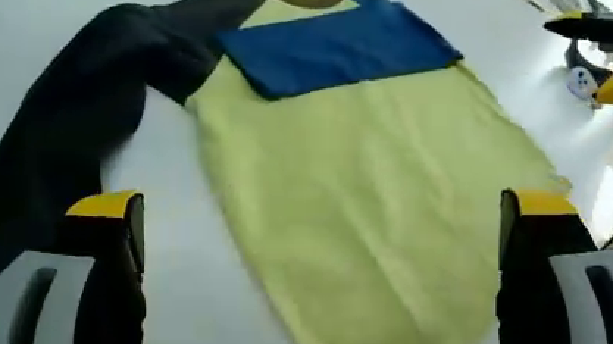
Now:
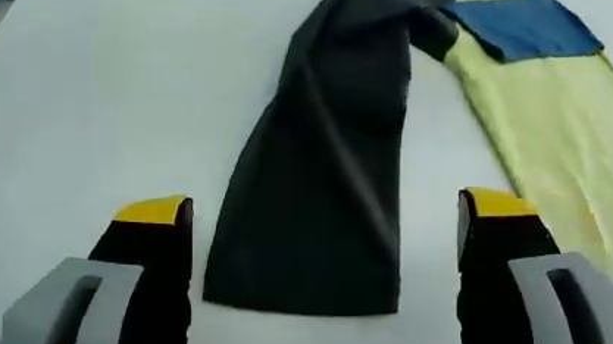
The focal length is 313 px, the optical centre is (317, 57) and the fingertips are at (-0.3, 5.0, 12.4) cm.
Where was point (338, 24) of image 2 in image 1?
[66, 76]
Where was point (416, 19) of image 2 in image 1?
[156, 61]
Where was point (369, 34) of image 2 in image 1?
[95, 84]
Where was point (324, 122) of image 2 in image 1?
[32, 192]
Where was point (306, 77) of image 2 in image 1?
[25, 139]
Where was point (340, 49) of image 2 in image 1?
[57, 106]
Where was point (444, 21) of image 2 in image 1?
[196, 58]
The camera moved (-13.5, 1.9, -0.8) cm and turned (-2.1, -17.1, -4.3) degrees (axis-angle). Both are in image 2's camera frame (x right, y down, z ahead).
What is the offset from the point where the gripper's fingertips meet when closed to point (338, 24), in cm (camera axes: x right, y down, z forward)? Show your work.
Match in image 1: (66, 76)
Lens distortion: too large to triangulate
Depth by eye ≈ 21.9 cm
Right of the camera = (x - centre x) × depth / focal length = (338 - 317) × 21.9 / 313 = 1.5 cm
Down from the camera = (y - centre y) × depth / focal length = (24 - 57) × 21.9 / 313 = -2.3 cm
From the fingertips = (right, down, depth) - fingertips = (1.5, -2.3, 21.9) - (-0.3, 5.0, 12.4) = (1.8, -7.3, 9.5) cm
Between the fingers? no
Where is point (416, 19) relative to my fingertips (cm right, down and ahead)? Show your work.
Match in image 1: (156, 61)
Lens distortion: too large to triangulate
Depth by eye ≈ 24.8 cm
Right of the camera ≈ 8.2 cm
Down from the camera ≈ -3.1 cm
From the fingertips = (right, down, depth) - fingertips = (8.2, -3.1, 24.8) - (-0.3, 5.0, 12.4) = (8.5, -8.1, 12.4) cm
Between the fingers? no
